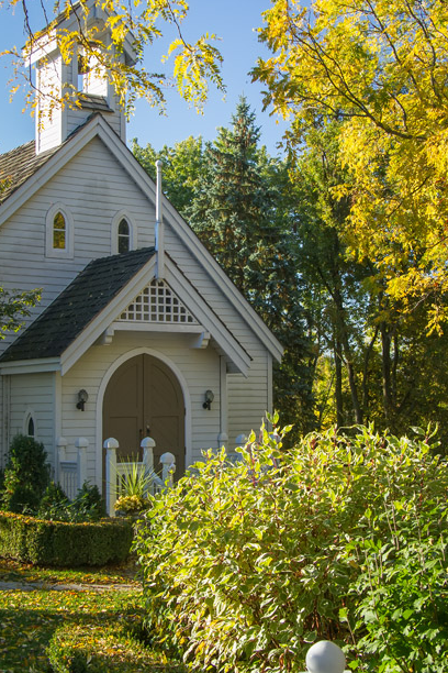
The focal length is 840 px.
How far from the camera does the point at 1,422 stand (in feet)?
55.5

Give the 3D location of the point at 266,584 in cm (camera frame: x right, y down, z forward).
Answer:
(25, 147, 503)

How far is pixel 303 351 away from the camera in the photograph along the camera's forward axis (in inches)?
1142

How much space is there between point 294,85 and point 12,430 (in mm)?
9252

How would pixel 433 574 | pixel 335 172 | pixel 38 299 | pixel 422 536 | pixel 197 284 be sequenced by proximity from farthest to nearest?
pixel 335 172 > pixel 197 284 > pixel 38 299 > pixel 422 536 > pixel 433 574

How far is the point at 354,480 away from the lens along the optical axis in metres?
5.32

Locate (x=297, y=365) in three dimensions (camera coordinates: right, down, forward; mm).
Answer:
(2528, 1003, 28970)

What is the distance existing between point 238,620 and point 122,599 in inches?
142

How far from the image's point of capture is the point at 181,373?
17434 mm

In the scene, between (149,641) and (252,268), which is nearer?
(149,641)

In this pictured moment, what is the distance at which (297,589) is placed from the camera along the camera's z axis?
4999 mm

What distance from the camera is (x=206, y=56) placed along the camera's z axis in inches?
309

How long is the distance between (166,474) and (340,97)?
7.01m

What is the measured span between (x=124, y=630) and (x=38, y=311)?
12.1 meters

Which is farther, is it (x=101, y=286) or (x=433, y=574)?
(x=101, y=286)

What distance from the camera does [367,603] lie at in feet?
13.5

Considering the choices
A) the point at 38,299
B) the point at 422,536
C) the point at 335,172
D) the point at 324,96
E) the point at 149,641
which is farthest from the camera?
the point at 335,172

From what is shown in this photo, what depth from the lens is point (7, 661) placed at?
7048mm

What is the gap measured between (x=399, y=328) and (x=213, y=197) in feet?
26.3

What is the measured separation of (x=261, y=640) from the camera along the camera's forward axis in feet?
16.1

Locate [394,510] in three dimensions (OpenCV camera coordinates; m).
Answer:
(0.96, 0.98, 4.74)

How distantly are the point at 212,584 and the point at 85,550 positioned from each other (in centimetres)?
716
